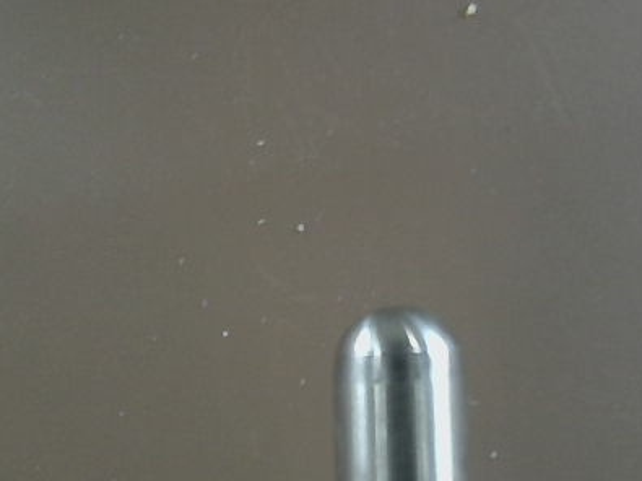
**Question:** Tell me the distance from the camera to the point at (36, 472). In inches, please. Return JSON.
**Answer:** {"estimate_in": 8.8}

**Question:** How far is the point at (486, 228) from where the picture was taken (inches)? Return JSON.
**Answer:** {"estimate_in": 9.3}

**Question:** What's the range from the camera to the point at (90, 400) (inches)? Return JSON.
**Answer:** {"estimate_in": 9.0}

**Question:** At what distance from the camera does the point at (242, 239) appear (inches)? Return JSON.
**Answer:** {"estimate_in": 9.4}

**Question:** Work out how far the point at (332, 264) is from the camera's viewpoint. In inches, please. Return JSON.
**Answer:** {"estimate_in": 9.3}

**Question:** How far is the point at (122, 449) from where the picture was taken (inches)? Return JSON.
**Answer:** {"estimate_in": 8.8}

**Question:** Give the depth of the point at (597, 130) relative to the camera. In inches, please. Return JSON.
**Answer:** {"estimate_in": 9.6}

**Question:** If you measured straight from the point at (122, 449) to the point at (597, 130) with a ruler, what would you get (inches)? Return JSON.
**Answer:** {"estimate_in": 7.0}

